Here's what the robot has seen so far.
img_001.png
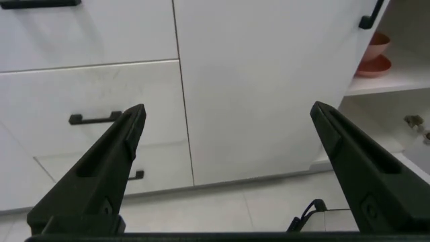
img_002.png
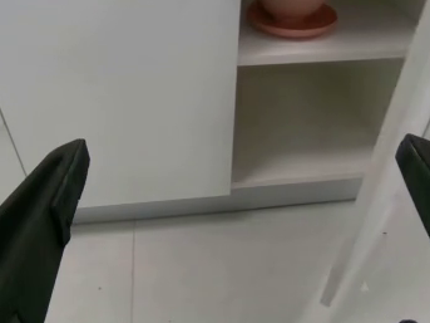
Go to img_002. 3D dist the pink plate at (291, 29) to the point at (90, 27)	349 millimeters
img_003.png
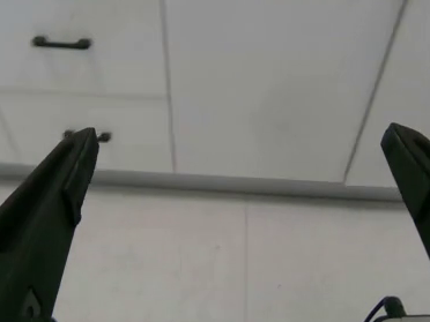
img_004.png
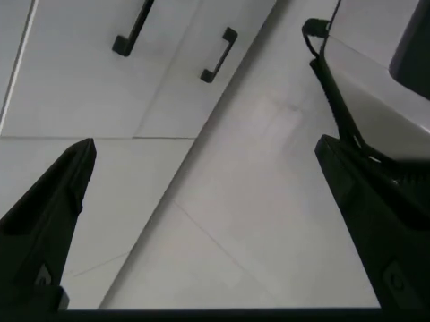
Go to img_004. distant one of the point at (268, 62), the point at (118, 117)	The point at (268, 62)
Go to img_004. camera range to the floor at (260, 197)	739 millimeters
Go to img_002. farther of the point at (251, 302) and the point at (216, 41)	The point at (251, 302)
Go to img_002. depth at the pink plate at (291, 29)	743 millimeters
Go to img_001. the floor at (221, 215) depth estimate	729 millimeters
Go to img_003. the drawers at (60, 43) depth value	693 millimeters
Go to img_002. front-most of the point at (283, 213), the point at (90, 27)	The point at (90, 27)
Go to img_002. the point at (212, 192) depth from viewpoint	853 millimeters
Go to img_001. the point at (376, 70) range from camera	603 millimeters
